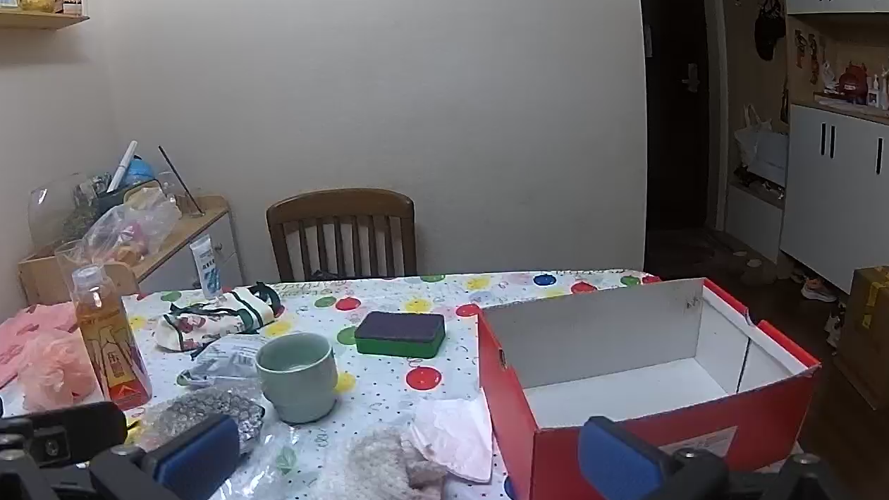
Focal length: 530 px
(1) Which direction, right or left, would you tug the green cup to get it nearer the middle of the image?
Solution: right
(2) To get the green cup centred in the shot as soon as possible, should the camera turn left or right?
Solution: left
(3) If the image were rotated by two quarter turns, would the red box located at (675, 362) sit on the right or left?
Solution: left
